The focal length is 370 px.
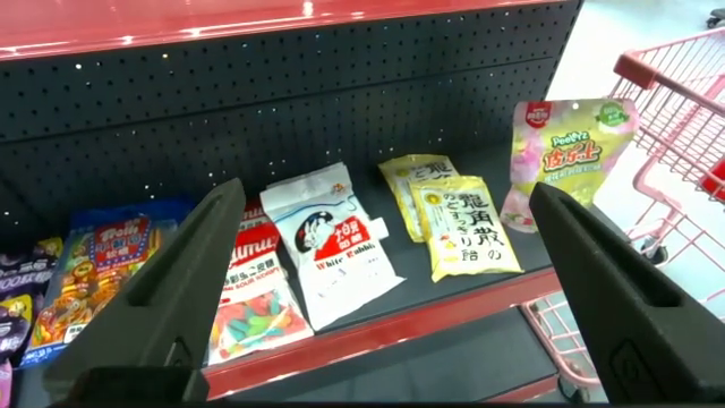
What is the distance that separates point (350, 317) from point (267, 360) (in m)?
0.116

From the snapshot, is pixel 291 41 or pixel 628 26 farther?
pixel 628 26

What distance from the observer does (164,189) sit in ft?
1.937

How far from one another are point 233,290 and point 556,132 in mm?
485

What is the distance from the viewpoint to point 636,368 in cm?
8.0

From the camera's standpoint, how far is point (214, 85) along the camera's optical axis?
1.686ft

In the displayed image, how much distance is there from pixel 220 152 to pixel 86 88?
0.182 m

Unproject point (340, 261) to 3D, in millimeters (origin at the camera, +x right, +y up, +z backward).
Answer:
(-31, -69, -513)

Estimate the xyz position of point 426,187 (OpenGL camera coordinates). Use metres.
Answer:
(0.107, 0.040, -0.620)

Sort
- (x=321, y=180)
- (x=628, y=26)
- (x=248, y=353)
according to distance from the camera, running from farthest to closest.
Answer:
1. (x=628, y=26)
2. (x=321, y=180)
3. (x=248, y=353)

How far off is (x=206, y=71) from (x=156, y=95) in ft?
0.246

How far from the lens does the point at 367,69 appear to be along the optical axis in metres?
0.563

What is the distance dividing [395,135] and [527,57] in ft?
0.853

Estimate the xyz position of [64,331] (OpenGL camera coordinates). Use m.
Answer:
(-0.357, -0.143, -0.439)

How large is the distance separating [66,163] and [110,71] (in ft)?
0.521

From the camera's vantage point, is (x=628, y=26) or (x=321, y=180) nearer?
(x=321, y=180)

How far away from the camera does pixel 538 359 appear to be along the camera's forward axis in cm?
86.7

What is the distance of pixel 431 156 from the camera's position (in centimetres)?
70.1

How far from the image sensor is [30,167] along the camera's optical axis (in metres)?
0.506

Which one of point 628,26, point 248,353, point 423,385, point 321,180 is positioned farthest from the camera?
point 628,26

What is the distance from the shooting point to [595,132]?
506mm

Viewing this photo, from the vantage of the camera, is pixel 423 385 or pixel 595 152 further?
pixel 423 385

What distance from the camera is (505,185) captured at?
0.668 metres
